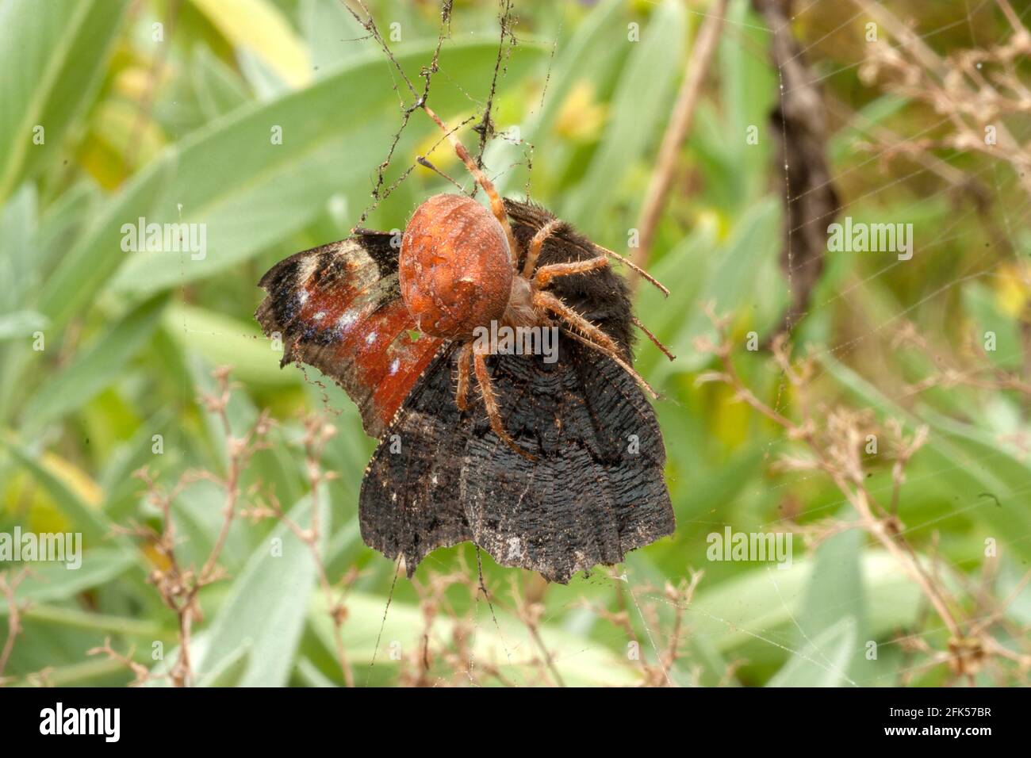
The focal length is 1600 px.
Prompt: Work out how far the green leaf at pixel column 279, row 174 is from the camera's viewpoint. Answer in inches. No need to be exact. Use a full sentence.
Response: The depth of the green leaf at pixel column 279, row 174 is 7 inches.

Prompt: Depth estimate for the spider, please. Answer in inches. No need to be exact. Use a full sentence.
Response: The camera sees the spider at a depth of 5 inches.

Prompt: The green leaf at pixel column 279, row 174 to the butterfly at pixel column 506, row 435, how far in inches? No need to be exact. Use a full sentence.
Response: From the green leaf at pixel column 279, row 174 to the butterfly at pixel column 506, row 435 it is 3 inches.

